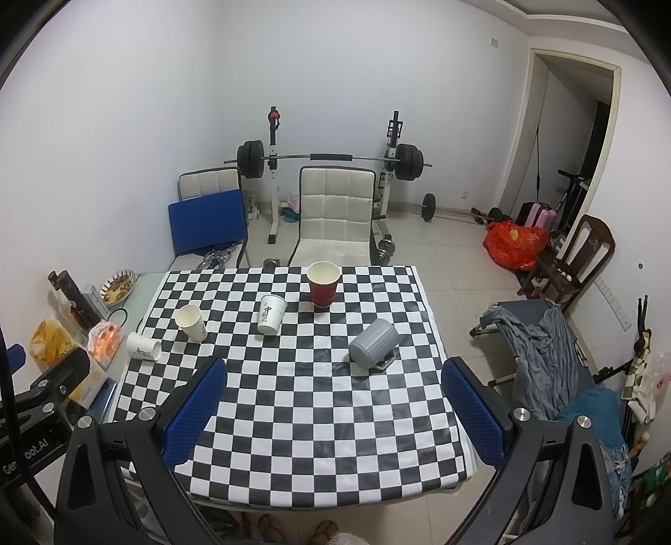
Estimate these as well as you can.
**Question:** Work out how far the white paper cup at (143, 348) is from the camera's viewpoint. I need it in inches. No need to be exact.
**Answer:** about 20 inches

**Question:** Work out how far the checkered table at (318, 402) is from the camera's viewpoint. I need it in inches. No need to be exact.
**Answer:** about 21 inches

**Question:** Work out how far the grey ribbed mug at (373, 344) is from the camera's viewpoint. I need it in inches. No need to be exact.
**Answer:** about 22 inches

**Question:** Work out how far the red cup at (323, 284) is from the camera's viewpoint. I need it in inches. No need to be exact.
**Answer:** about 26 inches

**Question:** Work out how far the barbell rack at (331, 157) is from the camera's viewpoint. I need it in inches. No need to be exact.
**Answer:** about 73 inches

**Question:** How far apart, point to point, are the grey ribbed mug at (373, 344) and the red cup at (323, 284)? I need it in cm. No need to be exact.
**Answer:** about 20 centimetres

